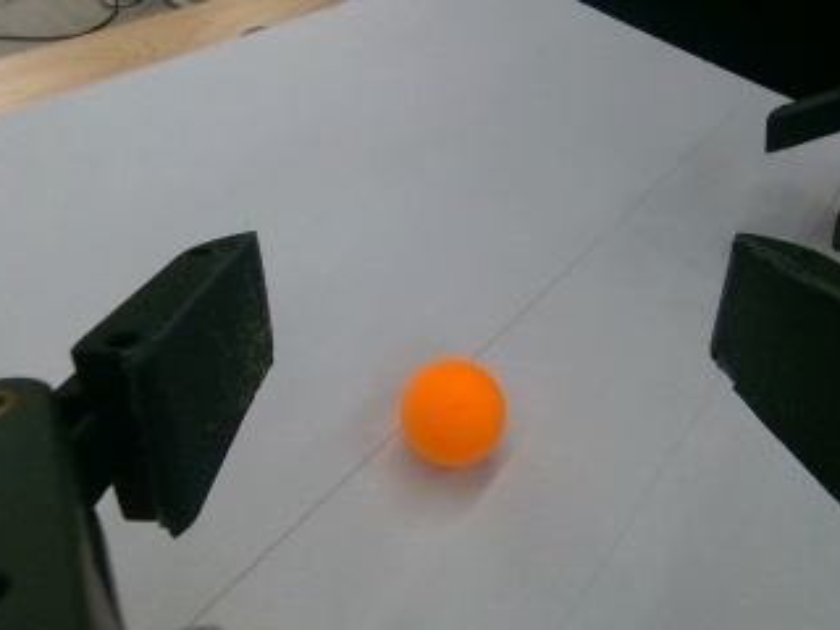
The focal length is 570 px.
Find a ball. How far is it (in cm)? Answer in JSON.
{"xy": [452, 410], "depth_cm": 20.2}
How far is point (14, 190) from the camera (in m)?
0.290
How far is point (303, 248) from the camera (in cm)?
29.0
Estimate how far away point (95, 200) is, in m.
0.292
